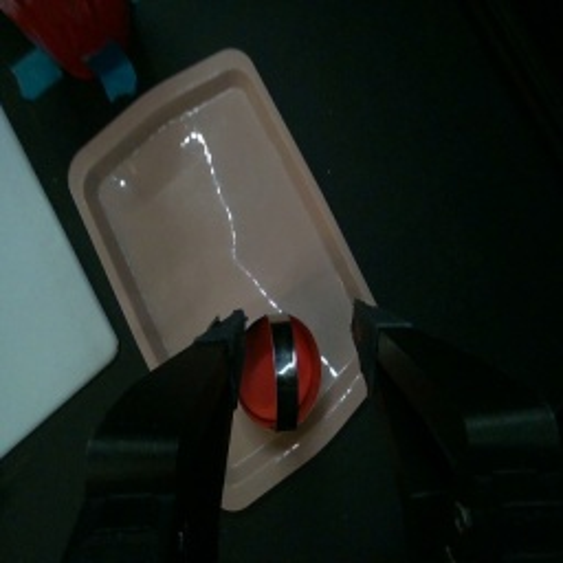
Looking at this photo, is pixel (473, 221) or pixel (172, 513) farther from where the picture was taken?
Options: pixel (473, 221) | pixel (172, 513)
pixel (473, 221)
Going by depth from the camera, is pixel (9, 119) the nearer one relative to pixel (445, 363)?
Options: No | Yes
No
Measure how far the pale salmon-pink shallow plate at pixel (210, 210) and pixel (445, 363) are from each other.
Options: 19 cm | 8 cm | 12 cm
19 cm
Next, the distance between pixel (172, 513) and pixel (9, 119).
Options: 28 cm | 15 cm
28 cm
